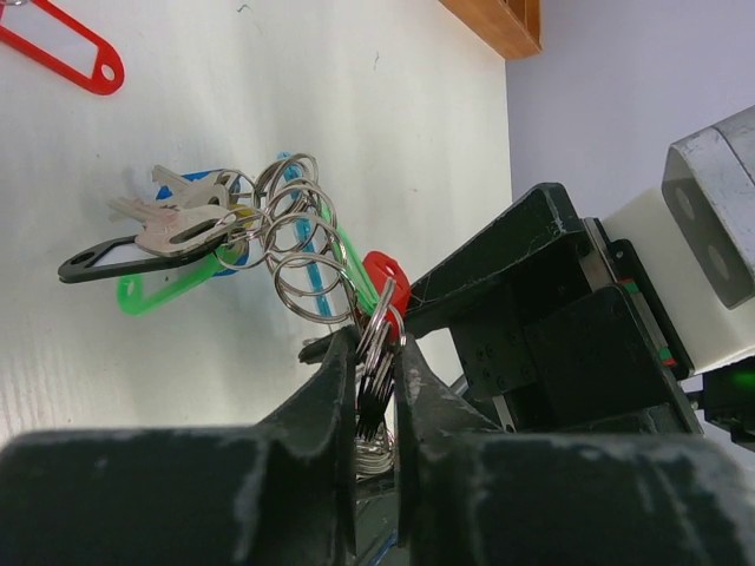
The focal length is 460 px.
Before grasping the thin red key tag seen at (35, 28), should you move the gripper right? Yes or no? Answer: no
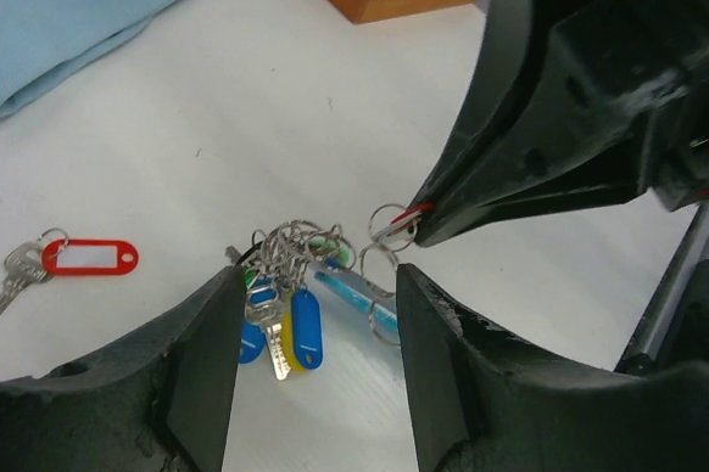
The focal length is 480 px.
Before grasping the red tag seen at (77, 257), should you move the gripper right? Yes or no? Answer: no
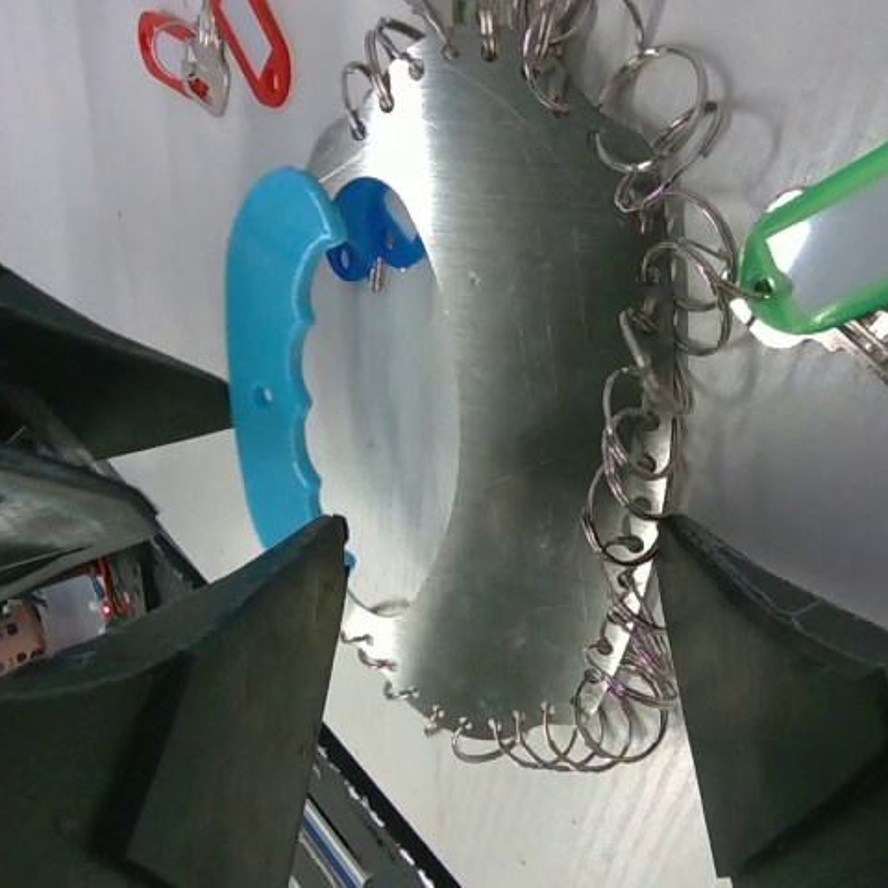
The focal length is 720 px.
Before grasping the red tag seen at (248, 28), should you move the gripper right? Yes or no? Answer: no
